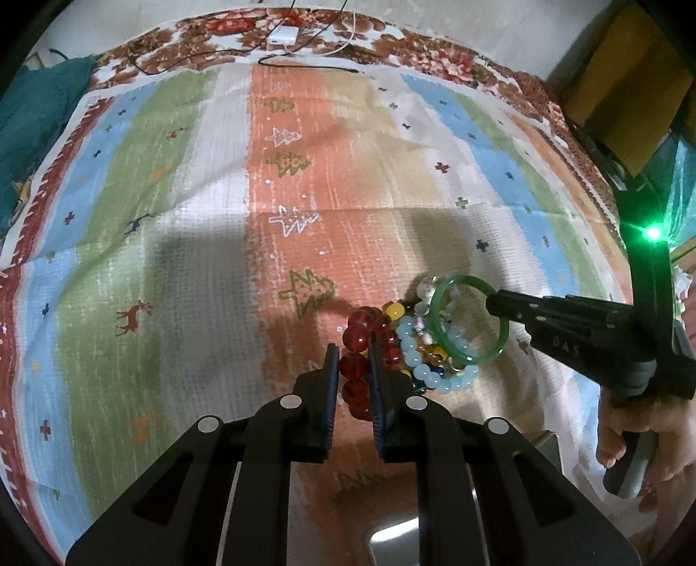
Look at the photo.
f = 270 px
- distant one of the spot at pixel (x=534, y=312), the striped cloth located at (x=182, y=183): striped cloth located at (x=182, y=183)
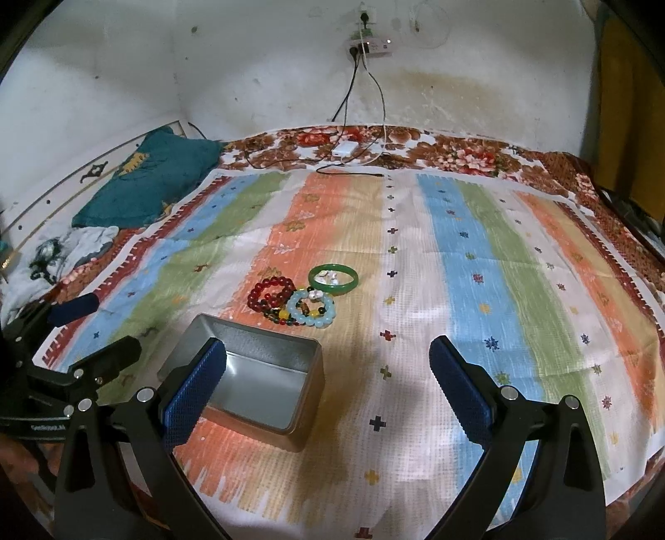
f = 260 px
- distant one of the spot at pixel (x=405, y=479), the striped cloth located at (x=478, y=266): striped cloth located at (x=478, y=266)
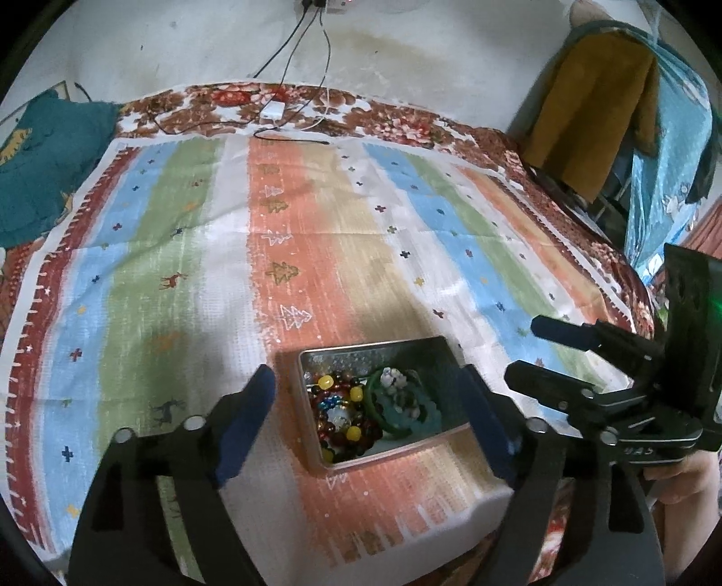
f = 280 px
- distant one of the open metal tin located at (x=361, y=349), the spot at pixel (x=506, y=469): open metal tin located at (x=361, y=349)
